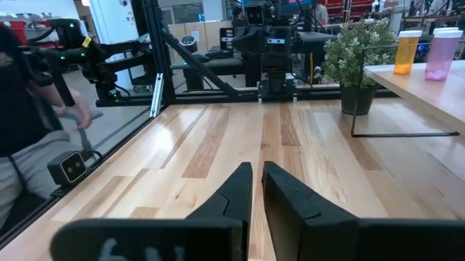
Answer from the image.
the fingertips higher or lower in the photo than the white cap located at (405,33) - Lower.
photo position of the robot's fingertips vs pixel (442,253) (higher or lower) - Higher.
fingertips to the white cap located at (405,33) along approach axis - 27.6 cm.
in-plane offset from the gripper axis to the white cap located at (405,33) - 23.9 cm to the right, then 7.1 cm up.
